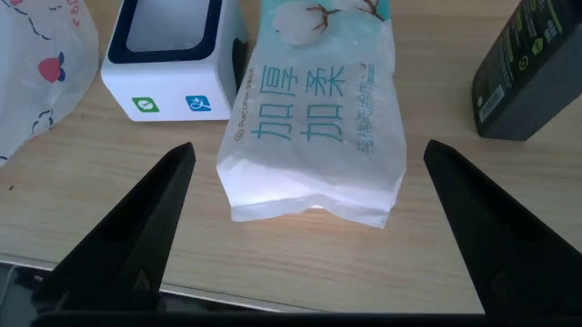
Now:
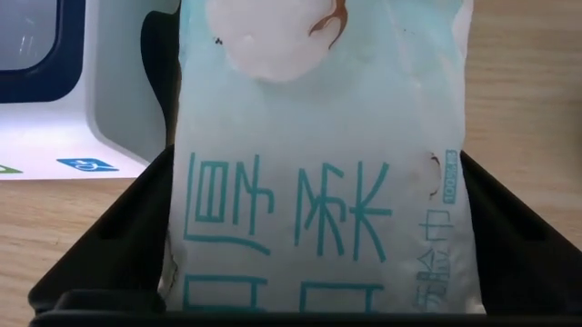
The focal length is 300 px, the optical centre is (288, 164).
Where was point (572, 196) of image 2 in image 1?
[463, 133]
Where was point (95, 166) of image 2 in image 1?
[200, 105]
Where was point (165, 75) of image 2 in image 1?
[238, 69]
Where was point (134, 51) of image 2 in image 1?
[230, 50]
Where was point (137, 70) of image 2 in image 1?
[230, 58]
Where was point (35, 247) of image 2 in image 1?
[153, 158]
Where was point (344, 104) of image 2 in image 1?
[324, 49]
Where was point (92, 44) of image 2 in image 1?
[219, 40]
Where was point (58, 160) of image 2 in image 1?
[186, 97]
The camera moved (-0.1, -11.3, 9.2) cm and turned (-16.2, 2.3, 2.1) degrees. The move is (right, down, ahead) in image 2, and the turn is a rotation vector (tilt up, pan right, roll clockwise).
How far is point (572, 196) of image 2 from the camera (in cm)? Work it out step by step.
Same point in image 1: (463, 133)
Lens distortion: small
Without the rotation = (463, 133) rotated by (16.2, -2.3, -2.1) degrees = (457, 37)
Shift in y = 37 - 196 = -159 px
Pixels from centre = 37 - 164 = -127 px
Depth = (focal length × move down - pixels from centre × move ahead) / shift = (300 × (-11.3) - (-127) × 9.2) / (-159) = (-3390 - (-1168.4)) / (-159) = -2221.6 / (-159) = 14.0 cm
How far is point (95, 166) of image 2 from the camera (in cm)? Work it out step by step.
Same point in image 1: (200, 105)
Lens distortion: small
Without the rotation = (200, 105) rotated by (16.2, -2.3, -2.1) degrees = (173, 12)
Shift in y = 12 - 166 = -154 px
Pixels from centre = 12 - 164 = -152 px
Depth = (focal length × move down - pixels from centre × move ahead) / shift = (300 × (-11.3) - (-152) × 9.2) / (-154) = (-3390 - (-1398.4)) / (-154) = -1991.6 / (-154) = 12.9 cm
